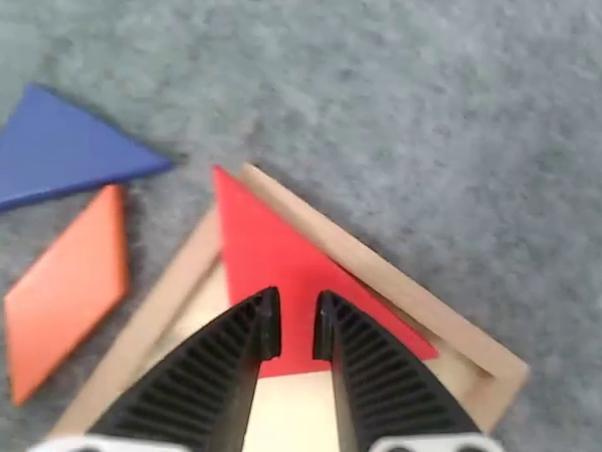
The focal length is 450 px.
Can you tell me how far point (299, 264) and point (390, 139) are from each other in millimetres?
57

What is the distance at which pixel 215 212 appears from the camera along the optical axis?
0.16 m

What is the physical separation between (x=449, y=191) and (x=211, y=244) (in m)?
0.09

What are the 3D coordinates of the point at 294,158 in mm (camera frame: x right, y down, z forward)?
(-2, -24, 161)

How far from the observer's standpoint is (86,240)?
0.15 meters

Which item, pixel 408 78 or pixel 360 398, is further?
pixel 408 78

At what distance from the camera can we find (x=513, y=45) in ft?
0.55

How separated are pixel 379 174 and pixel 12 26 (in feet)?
0.44

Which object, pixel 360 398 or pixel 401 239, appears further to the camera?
pixel 401 239

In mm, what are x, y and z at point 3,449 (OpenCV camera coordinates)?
(-99, 74, 153)

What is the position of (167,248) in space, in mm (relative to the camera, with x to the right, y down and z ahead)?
(-46, 8, 157)

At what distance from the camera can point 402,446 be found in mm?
74

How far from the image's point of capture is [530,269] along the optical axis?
0.17 metres

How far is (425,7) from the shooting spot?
0.548ft

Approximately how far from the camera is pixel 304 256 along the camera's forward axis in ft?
0.51

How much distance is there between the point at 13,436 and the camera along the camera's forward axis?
0.15 m

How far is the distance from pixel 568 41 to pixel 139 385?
0.608 ft

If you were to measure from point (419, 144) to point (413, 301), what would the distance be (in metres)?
0.06

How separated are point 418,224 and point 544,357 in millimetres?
69

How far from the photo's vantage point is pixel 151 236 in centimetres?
15.7
